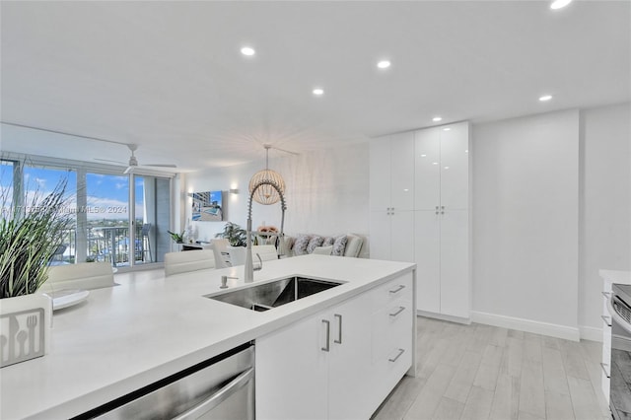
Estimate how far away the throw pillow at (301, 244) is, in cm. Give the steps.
Endpoints: (304, 234), (299, 255)
Real size ≈ 38.4 cm
Size in the image = √((304 - 299)² + (255 - 234)²) = 22 px
Focal length ≈ 300 px
Depth = focal length × real size / size in the image = 300 × 38.4 / 22 = 523.6 cm
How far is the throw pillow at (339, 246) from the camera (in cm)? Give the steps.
Endpoints: (342, 234), (336, 256)
Real size ≈ 34.5 cm
Size in the image = √((342 - 336)² + (256 - 234)²) = 23 px
Depth = focal length × real size / size in the image = 300 × 34.5 / 23 = 450.0 cm
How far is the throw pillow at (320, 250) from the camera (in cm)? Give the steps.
Endpoints: (311, 253), (332, 250)
Real size ≈ 27.9 cm
Size in the image = √((332 - 311)² + (253 - 250)²) = 21 px
Depth = focal length × real size / size in the image = 300 × 27.9 / 21 = 398.6 cm
